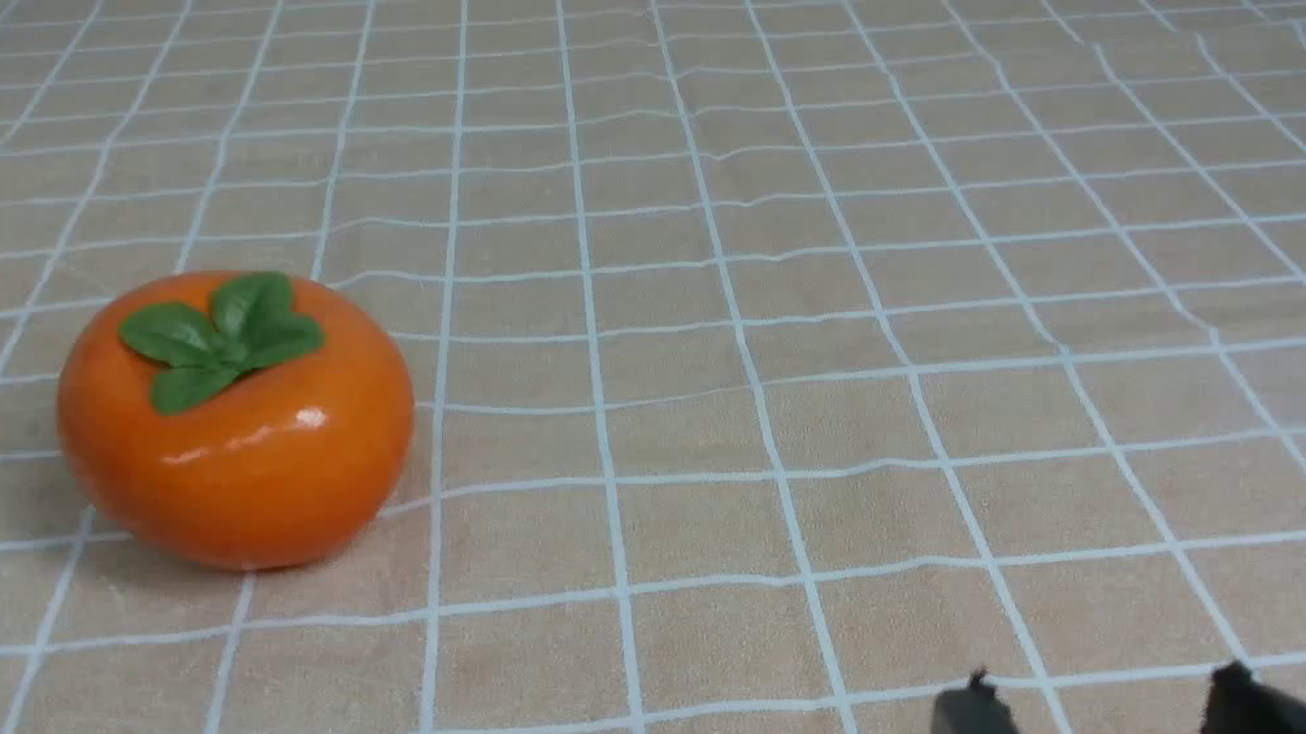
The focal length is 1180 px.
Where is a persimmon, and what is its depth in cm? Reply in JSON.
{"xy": [233, 429], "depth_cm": 27.9}
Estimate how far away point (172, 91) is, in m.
0.555
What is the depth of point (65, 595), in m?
0.315
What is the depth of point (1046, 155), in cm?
47.7
